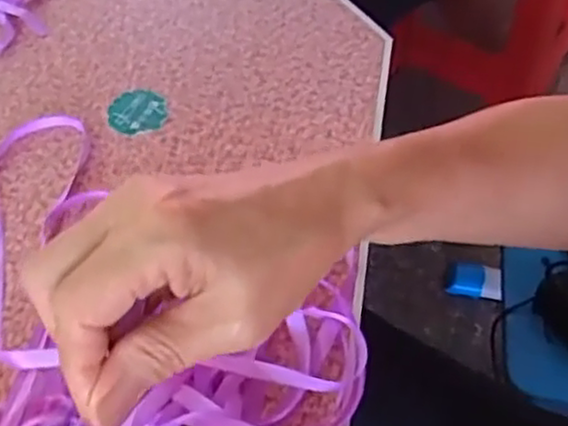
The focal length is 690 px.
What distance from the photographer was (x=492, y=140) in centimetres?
33.6

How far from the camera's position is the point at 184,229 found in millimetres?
242

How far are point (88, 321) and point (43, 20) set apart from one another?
41.1 cm

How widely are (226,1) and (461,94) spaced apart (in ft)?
2.926

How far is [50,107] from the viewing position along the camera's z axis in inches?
20.04

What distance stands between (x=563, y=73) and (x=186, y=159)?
1163 millimetres

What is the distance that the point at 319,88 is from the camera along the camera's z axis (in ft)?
1.705

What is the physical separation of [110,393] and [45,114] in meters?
0.308

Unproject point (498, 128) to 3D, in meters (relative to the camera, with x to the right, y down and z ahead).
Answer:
(0.102, -0.042, 0.340)

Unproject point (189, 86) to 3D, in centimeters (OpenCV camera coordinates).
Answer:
(-7.4, -9.9, 52.2)

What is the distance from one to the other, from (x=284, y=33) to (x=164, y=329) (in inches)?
13.92

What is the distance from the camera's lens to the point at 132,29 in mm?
556

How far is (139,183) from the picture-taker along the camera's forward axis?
26.5cm

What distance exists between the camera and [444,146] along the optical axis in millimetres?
319

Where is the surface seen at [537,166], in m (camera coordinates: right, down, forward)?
(0.122, -0.025, 0.351)

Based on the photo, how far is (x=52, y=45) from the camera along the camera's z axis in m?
0.541

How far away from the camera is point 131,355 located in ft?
0.832
